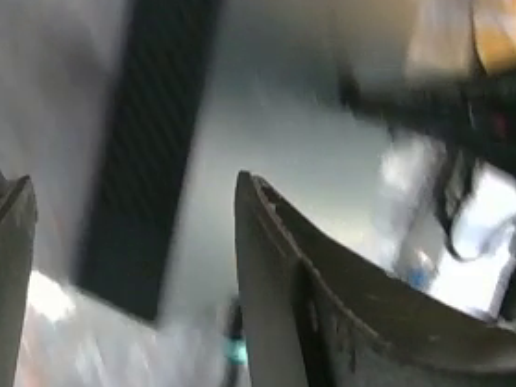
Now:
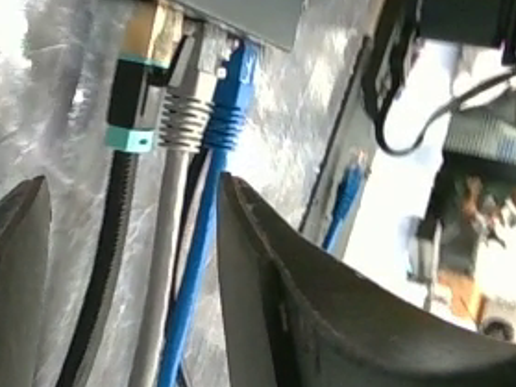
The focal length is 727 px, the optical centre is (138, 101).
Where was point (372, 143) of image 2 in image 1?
[440, 246]
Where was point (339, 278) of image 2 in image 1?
on the gripper
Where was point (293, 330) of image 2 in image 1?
on the gripper
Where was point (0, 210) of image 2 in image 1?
on the gripper
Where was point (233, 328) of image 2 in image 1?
on the gripper
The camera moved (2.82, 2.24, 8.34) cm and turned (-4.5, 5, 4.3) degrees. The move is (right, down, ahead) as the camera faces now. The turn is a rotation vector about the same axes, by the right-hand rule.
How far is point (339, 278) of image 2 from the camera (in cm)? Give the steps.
Match in image 1: it moves with the camera, so can't triangulate
Depth by eye ≈ 9.3 cm
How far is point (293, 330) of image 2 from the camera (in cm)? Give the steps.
Match in image 1: it moves with the camera, so can't triangulate
Depth by eye ≈ 7.8 cm
